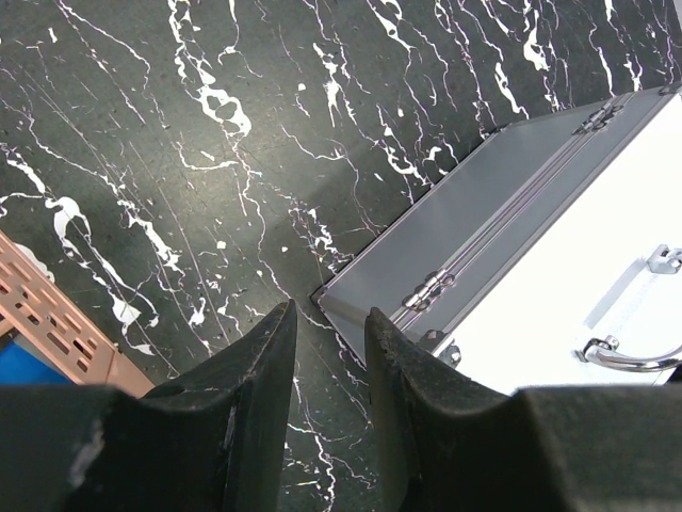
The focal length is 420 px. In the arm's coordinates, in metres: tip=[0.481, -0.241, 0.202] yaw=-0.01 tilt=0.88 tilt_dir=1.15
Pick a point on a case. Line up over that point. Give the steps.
Case: pixel (536, 260)
Spot straight below the gripper: (226, 266)
Error right in the picture ≈ 0.131 m
Error up in the picture ≈ 0.012 m
Picture right, in the arm's axes = (cos(yaw), sin(yaw)) = (cos(-0.01), sin(-0.01)) = (1.000, -0.010)
Picture up, in the arm's axes = (-sin(yaw), cos(yaw)) = (0.010, 1.000)
Move = error right * picture right + error up * picture up = 0.131 * (1.000, -0.010) + 0.012 * (0.010, 1.000) = (0.131, 0.011) m
New position = tip + move = (0.481, -0.241) + (0.131, 0.011) = (0.612, -0.230) m
Length of the move = sqrt(0.131^2 + 0.011^2) = 0.131 m
Lined up already (within 0.02 m)? 0.131 >= 0.02, so no
